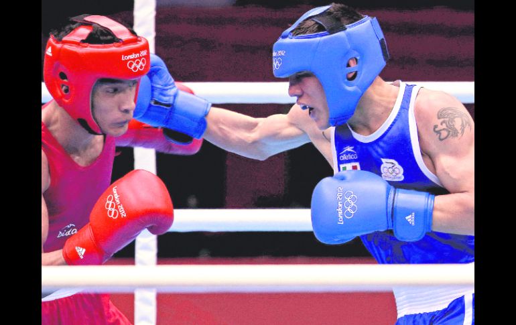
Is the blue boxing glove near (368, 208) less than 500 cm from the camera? yes
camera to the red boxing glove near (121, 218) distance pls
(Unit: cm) Maybe 224.1 cm.
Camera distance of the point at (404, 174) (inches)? Maybe 90.6 in.
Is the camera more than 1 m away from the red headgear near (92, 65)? yes
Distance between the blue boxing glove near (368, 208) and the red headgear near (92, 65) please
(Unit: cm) 70.3 cm or so.
